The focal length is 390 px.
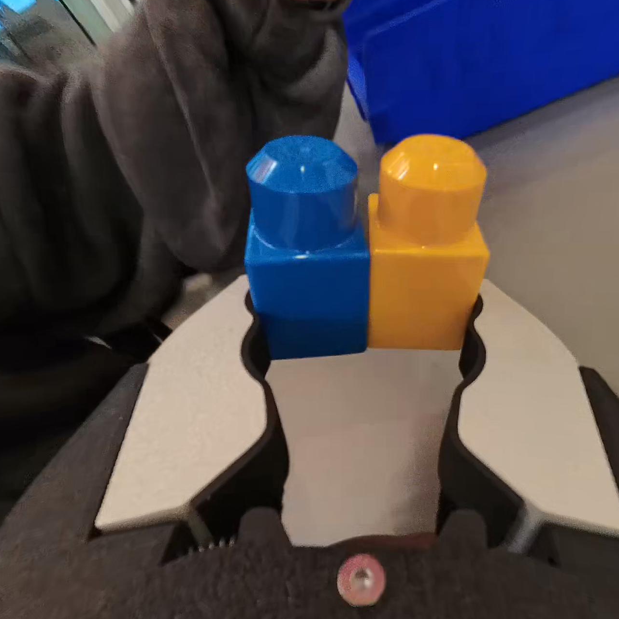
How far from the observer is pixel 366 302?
4.16 inches

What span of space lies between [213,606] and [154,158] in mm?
251

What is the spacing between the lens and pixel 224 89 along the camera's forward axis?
0.230m

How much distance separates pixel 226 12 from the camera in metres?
0.211

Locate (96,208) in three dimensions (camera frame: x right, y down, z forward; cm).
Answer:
(-15.9, -7.8, 33.3)

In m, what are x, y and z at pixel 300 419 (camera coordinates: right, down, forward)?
(-0.002, 0.059, 0.211)

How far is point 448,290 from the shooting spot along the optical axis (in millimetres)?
100

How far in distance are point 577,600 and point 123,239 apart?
372 mm

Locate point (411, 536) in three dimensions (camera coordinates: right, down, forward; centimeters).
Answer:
(4.2, 9.0, 14.9)

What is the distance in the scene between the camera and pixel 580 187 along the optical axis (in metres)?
0.224

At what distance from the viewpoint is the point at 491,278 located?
21.3 cm

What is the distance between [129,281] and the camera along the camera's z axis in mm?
373

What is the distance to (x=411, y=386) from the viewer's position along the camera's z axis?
192 millimetres

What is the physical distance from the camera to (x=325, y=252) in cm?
9.7
